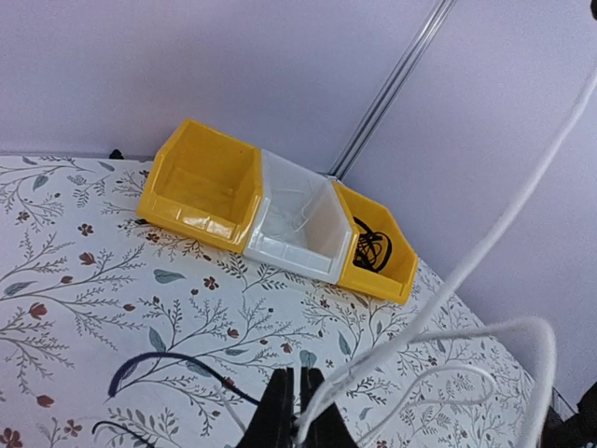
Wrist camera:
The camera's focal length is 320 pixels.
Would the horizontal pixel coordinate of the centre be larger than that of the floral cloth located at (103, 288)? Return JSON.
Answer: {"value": "yes"}
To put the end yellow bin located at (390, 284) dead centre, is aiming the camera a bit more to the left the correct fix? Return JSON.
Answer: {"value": "no"}
